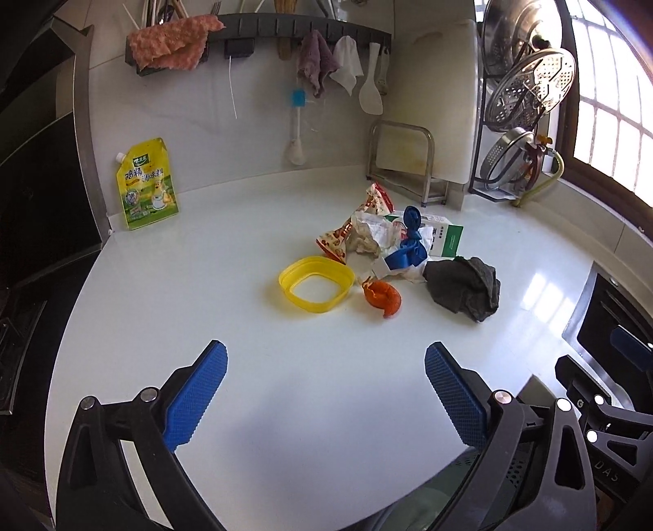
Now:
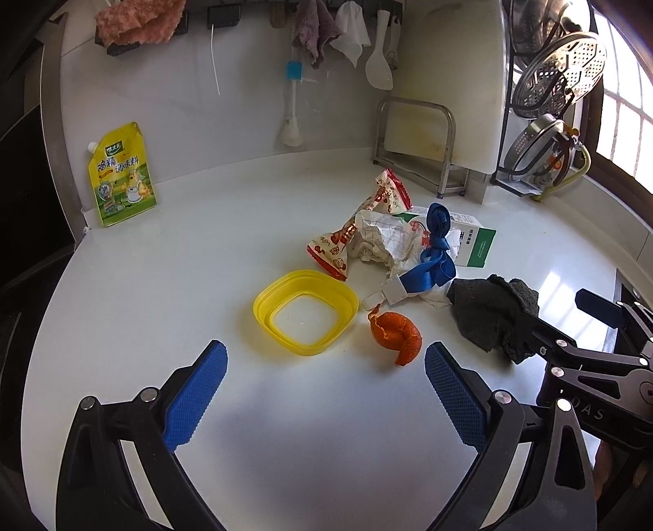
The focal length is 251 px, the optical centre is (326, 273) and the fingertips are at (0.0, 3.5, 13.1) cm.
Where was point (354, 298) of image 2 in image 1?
[352, 274]
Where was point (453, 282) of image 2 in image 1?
[427, 264]
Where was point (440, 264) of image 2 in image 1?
[414, 249]
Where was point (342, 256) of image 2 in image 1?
[342, 247]
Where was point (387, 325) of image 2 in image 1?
[375, 288]
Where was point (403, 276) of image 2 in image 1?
[387, 258]
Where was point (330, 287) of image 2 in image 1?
[333, 268]
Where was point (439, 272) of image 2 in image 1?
[414, 255]
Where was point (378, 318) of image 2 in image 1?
[369, 286]
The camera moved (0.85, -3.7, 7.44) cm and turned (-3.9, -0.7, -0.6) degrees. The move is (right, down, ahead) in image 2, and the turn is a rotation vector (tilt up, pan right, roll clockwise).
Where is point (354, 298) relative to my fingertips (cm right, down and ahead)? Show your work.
Match in image 1: (352, 274)
Lens distortion: small
Corrected for the turn = (352, 274) rotated by (3.9, 0.7, 0.6) degrees = (355, 257)
Disparity in y = 257 - 298 = -41 px
Pixels from centre = 257 - 273 = -16 px
Depth = (focal length × move down - pixels from centre × move ahead) / disparity = (251 × (-3.7) - (-16) × 7.44) / (-41) = (-928.7 - (-119.04)) / (-41) = -809.66 / (-41) = 19.7 cm
Right of the camera = (x - centre x) × depth / focal length = (354 - 326) × 19.7 / 251 = 2.2 cm
Down from the camera = (y - centre y) × depth / focal length = (298 - 273) × 19.7 / 251 = 2.0 cm
From the fingertips = (right, down, depth) - fingertips = (2.2, 2.0, 19.7) - (0.0, 3.5, 13.1) = (2.2, -1.5, 6.6) cm
Would the fingertips close on that exact spot? no
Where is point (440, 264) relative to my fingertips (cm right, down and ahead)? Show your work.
Match in image 1: (414, 249)
Lens distortion: small
Corrected for the turn = (414, 249) rotated by (3.9, 0.7, 0.6) degrees = (419, 232)
Disparity in y = 232 - 264 = -32 px
Pixels from centre = 232 - 273 = -41 px
Depth = (focal length × move down - pixels from centre × move ahead) / disparity = (251 × (-3.7) - (-41) × 7.44) / (-32) = (-928.7 - (-305.04)) / (-32) = -623.66 / (-32) = 19.5 cm
Right of the camera ≈ 9.5 cm
Down from the camera ≈ -0.8 cm
From the fingertips = (right, down, depth) - fingertips = (9.5, -0.8, 19.5) - (0.0, 3.5, 13.1) = (9.5, -4.3, 6.4) cm
Would the fingertips close on that exact spot? no
